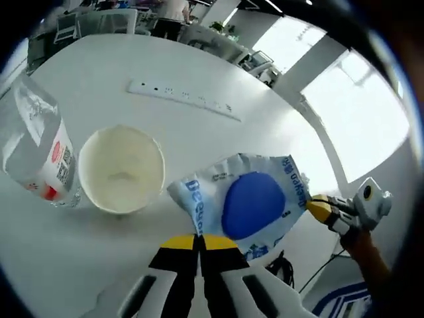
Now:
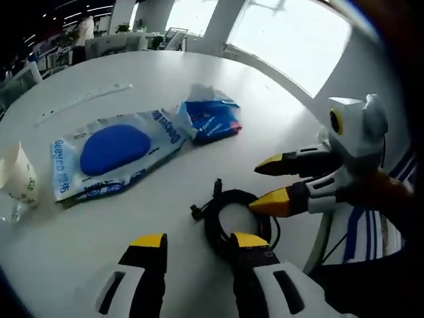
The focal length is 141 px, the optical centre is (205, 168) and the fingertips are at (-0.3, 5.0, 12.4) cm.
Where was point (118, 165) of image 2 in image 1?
[260, 228]
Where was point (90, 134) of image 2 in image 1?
[231, 177]
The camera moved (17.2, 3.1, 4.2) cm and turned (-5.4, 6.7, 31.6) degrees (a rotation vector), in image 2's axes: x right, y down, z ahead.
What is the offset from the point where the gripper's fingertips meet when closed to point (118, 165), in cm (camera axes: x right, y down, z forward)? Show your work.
Match in image 1: (260, 228)
Lens distortion: too large to triangulate
Depth ≈ 16.9 cm
Right of the camera ≈ -12.1 cm
Down from the camera ≈ -0.3 cm
From the fingertips = (right, down, depth) - fingertips = (-12.1, -0.3, 16.9) - (-0.3, 5.0, 12.4) = (-11.8, -5.3, 4.5) cm
If I closed now, would that point be between the fingertips? no
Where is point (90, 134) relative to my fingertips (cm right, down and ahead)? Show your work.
Match in image 1: (231, 177)
Lens distortion: too large to triangulate
Depth ≈ 17.2 cm
Right of the camera ≈ -19.2 cm
Down from the camera ≈ -5.6 cm
From the fingertips = (right, down, depth) - fingertips = (-19.2, -5.6, 17.2) - (-0.3, 5.0, 12.4) = (-18.9, -10.6, 4.8) cm
If I closed now, would that point be between the fingertips? no
